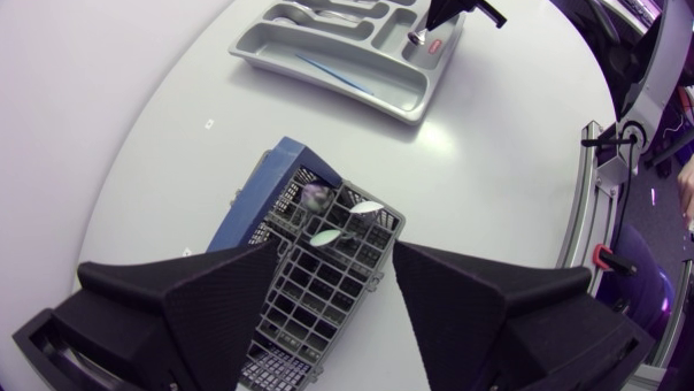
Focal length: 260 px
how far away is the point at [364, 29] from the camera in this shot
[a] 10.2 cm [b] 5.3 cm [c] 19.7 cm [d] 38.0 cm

[d] 38.0 cm

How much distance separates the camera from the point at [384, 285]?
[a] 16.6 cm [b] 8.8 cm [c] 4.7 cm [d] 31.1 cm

[d] 31.1 cm

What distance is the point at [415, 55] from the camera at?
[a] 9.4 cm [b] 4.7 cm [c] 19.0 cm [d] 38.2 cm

[d] 38.2 cm

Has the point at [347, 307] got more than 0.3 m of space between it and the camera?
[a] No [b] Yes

[a] No

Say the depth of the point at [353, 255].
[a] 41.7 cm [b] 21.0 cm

[b] 21.0 cm

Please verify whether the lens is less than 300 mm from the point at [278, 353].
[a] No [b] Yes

[b] Yes

